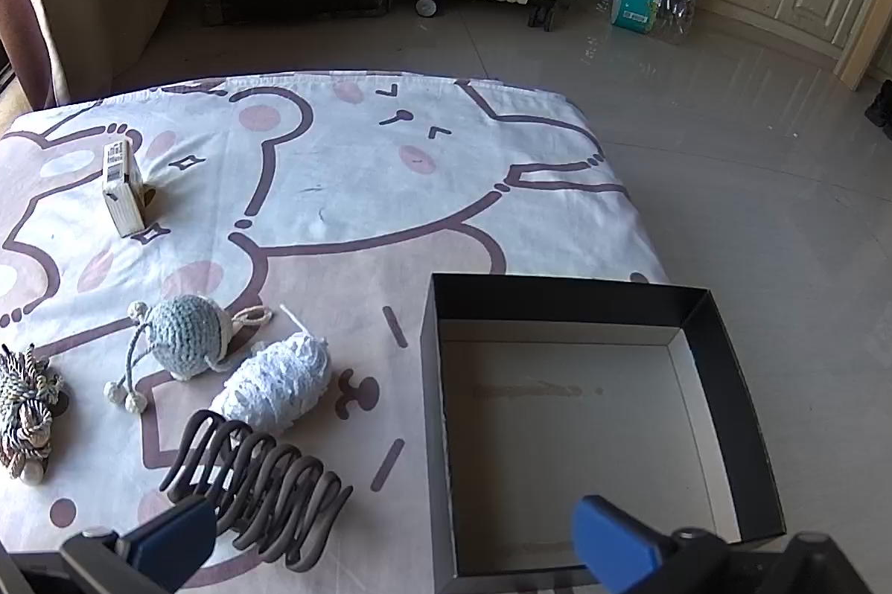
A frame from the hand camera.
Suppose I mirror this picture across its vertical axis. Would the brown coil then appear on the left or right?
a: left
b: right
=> b
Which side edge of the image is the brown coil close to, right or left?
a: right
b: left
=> b
